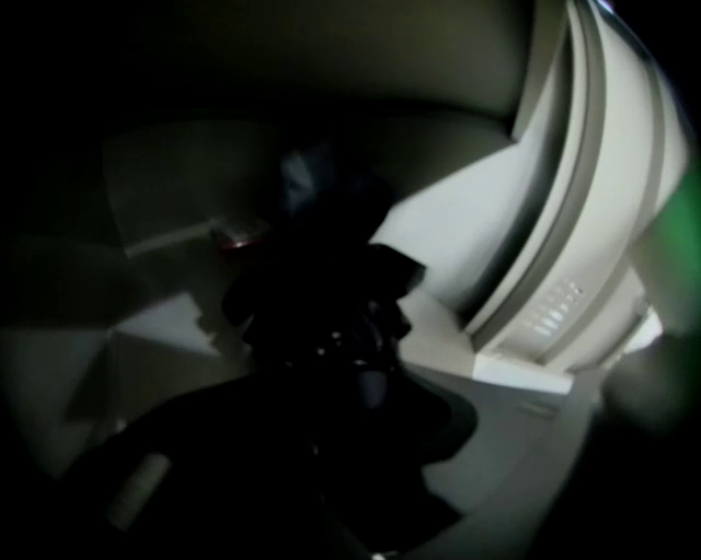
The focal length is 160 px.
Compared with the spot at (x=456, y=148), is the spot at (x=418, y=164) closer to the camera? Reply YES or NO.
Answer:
NO
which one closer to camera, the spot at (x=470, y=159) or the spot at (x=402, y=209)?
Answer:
the spot at (x=470, y=159)
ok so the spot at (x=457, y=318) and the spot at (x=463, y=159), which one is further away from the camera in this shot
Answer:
the spot at (x=457, y=318)
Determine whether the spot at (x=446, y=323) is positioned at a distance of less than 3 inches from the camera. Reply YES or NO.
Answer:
NO
